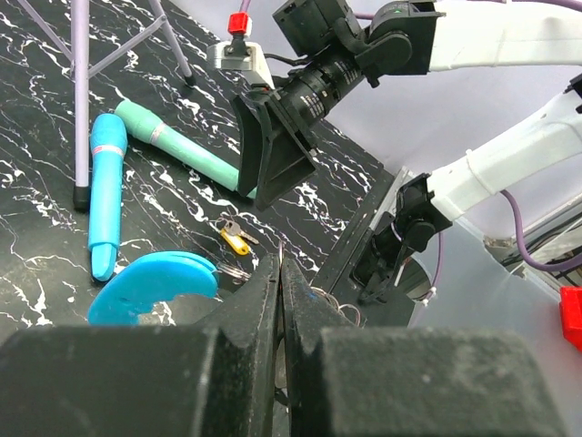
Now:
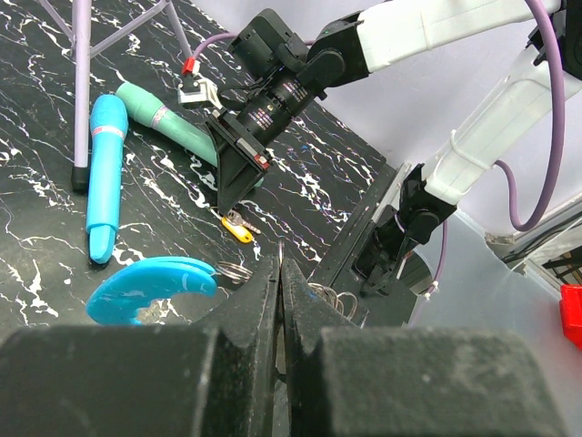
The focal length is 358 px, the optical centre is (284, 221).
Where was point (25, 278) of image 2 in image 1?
[30, 297]
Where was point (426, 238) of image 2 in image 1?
[422, 246]
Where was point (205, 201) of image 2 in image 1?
[204, 215]
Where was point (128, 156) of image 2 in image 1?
[128, 172]
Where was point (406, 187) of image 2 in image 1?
[403, 193]
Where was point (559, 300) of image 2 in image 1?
[559, 302]
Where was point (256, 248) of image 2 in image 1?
[255, 260]
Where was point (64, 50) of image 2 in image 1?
[64, 69]
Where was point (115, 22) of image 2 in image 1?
[113, 38]
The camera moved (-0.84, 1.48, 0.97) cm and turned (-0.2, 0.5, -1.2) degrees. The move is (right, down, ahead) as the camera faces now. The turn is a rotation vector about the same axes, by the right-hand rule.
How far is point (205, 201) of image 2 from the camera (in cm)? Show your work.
Same point in image 1: (204, 215)
Lens distortion: small
Corrected for the turn = (204, 215) rotated by (0.2, -0.5, 1.2) degrees = (201, 212)
Shift in y = 212 - 201 = 11 px
Pixels from centre = 212 - 221 = -9 px
Depth = (focal length * move down - pixels from centre * move ahead) / shift = (358 * 1.48 - (-9) * 0.97) / 11 = (529.84 - (-8.73)) / 11 = 538.57 / 11 = 49.0 cm
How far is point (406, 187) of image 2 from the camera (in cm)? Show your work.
Same point in image 1: (403, 193)
Lens distortion: small
Corrected for the turn = (403, 193) rotated by (0.2, -0.5, 1.2) degrees = (400, 194)
Shift in y = 194 - 187 = 7 px, too small to triangulate
Depth by eye: about 53.0 cm
